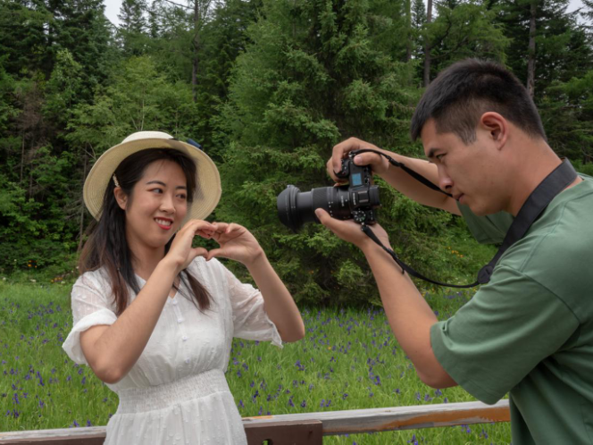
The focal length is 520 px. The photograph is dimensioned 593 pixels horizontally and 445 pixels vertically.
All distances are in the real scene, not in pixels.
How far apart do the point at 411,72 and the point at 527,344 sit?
386 inches

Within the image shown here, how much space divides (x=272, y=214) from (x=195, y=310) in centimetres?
688

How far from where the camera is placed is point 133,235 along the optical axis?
2.16 meters

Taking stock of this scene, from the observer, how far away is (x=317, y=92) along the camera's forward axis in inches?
356

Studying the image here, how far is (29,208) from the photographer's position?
20584mm

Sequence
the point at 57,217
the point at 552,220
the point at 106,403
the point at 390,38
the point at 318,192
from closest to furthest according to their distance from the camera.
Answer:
the point at 552,220, the point at 318,192, the point at 106,403, the point at 390,38, the point at 57,217

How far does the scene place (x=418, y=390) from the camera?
3.93 meters

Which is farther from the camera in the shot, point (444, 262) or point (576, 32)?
point (576, 32)

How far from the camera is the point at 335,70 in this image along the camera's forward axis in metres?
8.80

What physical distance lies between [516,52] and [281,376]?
2519 cm

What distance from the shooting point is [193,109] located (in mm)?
21855

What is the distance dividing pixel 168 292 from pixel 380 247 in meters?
0.71

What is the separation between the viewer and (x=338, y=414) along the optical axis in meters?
2.39

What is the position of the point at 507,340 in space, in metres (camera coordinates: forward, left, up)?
(1.27, -0.51, -0.29)

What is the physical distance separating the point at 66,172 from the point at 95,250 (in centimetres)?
2220

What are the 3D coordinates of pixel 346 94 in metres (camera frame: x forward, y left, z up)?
(8.60, -0.82, 2.11)

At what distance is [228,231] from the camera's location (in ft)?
6.67

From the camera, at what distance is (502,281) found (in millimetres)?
1279

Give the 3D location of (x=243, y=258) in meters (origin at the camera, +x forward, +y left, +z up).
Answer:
(2.08, 0.21, -0.14)

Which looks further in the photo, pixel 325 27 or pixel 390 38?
pixel 390 38

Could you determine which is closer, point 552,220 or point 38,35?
point 552,220

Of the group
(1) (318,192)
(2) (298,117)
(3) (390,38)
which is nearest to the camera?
(1) (318,192)

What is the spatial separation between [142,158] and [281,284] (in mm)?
756
